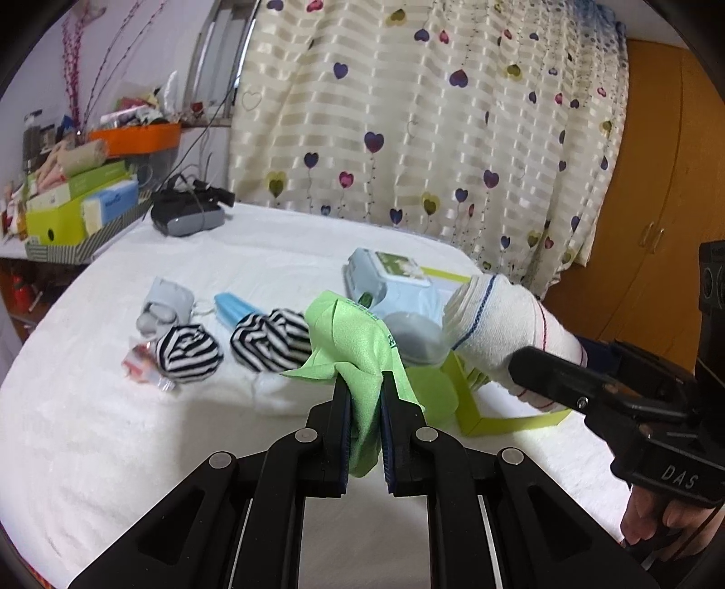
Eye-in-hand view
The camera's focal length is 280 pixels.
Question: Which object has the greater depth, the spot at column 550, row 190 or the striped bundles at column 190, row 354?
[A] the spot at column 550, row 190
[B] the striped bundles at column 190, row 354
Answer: A

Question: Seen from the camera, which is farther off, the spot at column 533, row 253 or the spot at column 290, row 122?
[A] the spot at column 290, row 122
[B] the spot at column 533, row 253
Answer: B

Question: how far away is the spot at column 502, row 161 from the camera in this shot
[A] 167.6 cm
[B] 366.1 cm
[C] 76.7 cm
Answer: C

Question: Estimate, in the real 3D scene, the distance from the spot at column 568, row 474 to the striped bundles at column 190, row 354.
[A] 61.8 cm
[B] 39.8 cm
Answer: B

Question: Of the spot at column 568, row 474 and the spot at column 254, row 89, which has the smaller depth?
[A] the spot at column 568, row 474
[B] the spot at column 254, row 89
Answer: A

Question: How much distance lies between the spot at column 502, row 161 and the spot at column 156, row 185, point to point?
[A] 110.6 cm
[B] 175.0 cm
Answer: A

